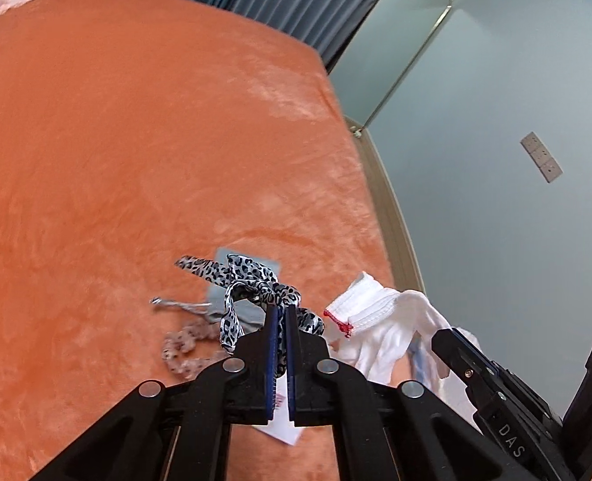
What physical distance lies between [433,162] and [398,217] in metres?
0.384

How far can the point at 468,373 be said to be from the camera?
126 millimetres

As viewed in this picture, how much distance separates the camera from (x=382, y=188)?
1663 millimetres

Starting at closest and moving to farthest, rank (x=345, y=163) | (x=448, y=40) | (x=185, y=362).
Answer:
(x=185, y=362) < (x=345, y=163) < (x=448, y=40)

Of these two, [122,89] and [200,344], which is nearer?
[200,344]

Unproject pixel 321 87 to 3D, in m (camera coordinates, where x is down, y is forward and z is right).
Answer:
(-0.485, 0.770, 0.086)

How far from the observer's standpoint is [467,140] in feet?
3.813

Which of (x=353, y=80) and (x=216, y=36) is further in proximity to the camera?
(x=353, y=80)

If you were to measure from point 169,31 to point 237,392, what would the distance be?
87.2 cm

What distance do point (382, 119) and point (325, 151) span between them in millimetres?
1593

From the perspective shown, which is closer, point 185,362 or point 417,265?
point 185,362

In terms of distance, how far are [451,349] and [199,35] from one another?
91.1 cm

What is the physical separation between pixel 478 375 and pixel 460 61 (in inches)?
73.34

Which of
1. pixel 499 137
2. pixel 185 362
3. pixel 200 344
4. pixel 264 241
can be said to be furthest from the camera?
pixel 499 137

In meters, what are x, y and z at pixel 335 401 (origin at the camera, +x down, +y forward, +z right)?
(0.045, 0.067, 0.012)

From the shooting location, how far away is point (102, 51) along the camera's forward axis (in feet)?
1.223

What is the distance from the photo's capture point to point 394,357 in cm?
18.0

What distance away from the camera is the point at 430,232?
1301mm

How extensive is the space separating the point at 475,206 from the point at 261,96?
1.086m

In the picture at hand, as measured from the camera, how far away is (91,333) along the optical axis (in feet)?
0.595

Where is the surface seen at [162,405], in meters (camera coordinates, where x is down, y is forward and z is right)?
(0.046, 0.058, -0.036)

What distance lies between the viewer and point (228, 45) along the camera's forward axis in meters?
0.647

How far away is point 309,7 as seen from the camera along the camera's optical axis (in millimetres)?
1259
